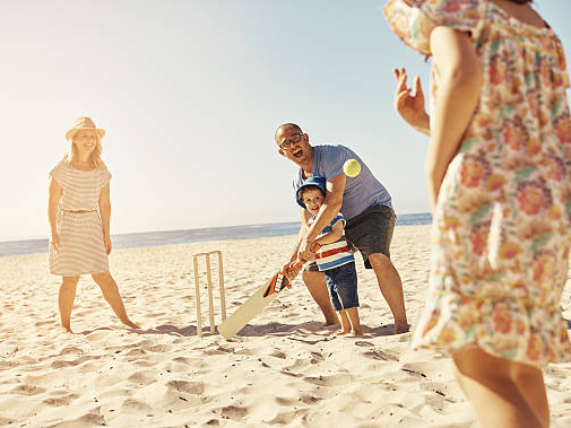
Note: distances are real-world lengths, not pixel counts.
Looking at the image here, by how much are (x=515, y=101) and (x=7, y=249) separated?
47883 millimetres

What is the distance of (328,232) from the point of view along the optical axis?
12.3 ft

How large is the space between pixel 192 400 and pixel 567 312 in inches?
119

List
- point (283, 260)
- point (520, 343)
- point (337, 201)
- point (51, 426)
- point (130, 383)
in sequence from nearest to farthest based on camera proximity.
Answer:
point (520, 343)
point (51, 426)
point (130, 383)
point (337, 201)
point (283, 260)

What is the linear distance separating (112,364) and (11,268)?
561 inches

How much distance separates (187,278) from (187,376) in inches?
223

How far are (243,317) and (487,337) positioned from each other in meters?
3.03

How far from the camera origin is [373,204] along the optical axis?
3858 millimetres

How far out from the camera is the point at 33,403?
8.72 ft

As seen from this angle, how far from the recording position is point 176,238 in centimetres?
4526

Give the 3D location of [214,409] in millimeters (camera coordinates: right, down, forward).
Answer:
(-363, 1000, 2437)

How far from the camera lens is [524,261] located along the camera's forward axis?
3.59ft

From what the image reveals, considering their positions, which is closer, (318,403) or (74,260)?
(318,403)

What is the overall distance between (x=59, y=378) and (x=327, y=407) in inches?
72.4

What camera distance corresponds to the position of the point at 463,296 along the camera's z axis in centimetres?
110

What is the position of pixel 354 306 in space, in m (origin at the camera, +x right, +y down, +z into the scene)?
(0.54, 0.72, 3.69)

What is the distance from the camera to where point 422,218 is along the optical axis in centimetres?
5744

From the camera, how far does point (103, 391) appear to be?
2786 mm

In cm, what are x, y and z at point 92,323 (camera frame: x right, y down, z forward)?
(-203, 115, 502)

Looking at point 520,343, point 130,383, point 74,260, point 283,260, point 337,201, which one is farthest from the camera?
point 283,260

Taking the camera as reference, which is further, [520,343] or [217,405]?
[217,405]

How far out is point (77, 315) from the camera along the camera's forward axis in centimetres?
556

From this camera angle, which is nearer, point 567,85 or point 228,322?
point 567,85
